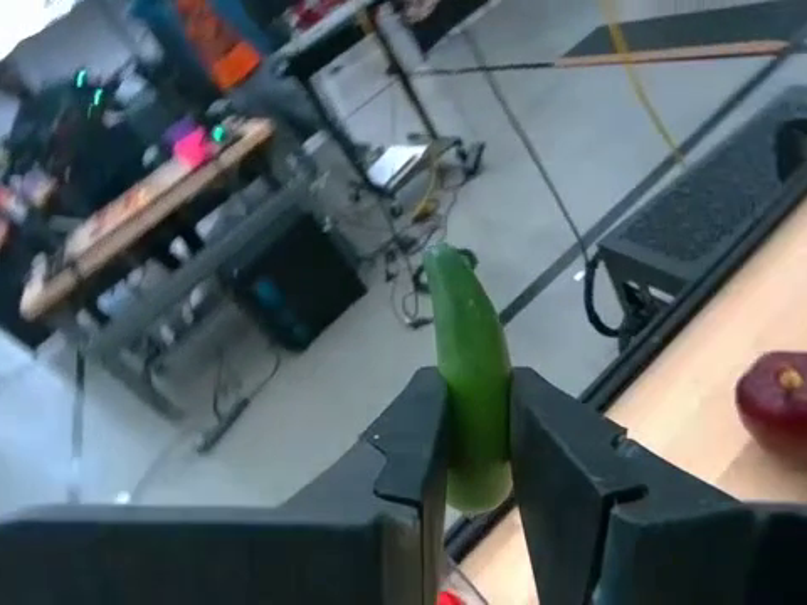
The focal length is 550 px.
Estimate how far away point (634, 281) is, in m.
1.103
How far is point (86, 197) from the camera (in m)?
2.681
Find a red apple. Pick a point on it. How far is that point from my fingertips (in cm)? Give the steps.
Where the fingertips would meet: pixel (474, 403), depth ≈ 11.0 cm
Red apple: pixel (796, 392), depth ≈ 35.7 cm
Ahead = object depth - fingertip depth = 35.7 - 11.0 = 24.7 cm
Right of the fingertips ≈ 23.6 cm
Down from the fingertips ≈ 3.7 cm
Straight-line distance = sqrt(ahead^2 + right^2 + down^2) = sqrt(24.7^2 + 23.6^2 + 3.7^2) = 34.4 cm
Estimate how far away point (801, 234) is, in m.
0.551
